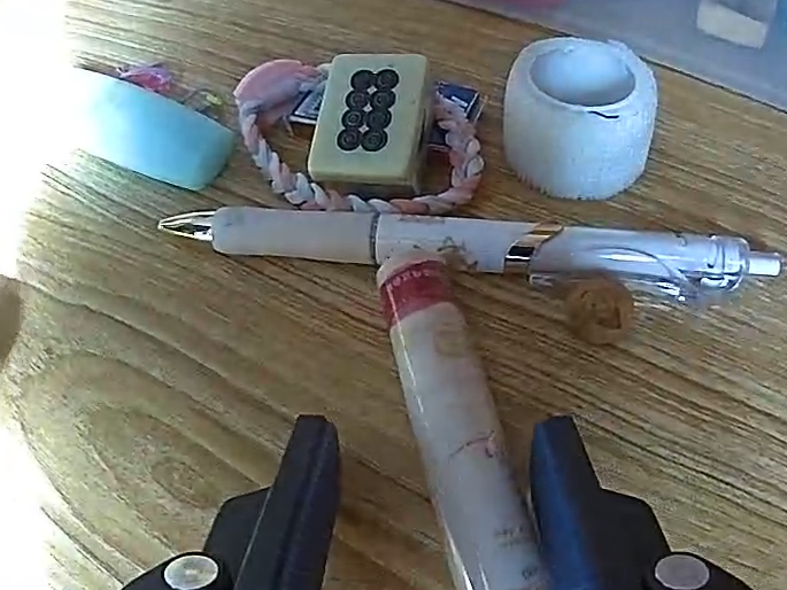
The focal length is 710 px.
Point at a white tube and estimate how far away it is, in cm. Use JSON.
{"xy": [471, 480], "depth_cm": 11.3}
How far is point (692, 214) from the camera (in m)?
0.169
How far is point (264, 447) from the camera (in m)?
0.134
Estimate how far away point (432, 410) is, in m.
0.123
